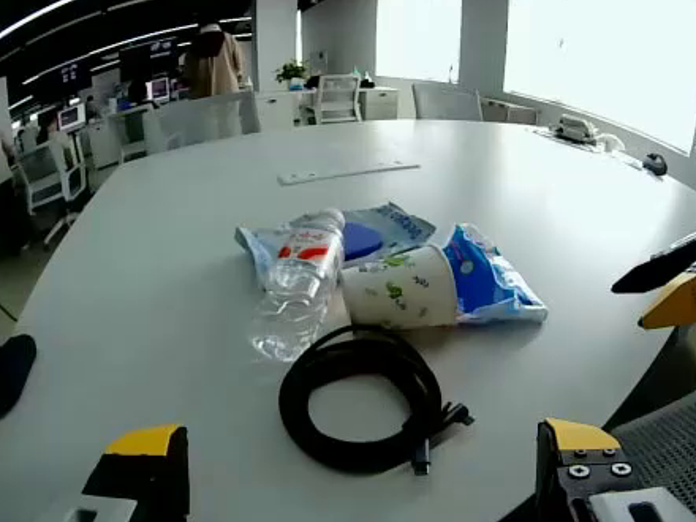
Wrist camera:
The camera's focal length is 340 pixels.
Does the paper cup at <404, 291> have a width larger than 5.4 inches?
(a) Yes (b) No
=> (b)
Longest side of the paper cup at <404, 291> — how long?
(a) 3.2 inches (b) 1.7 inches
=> (a)
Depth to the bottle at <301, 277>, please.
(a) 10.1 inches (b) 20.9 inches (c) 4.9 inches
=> (a)
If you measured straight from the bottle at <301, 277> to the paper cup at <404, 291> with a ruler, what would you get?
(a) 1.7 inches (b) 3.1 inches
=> (b)
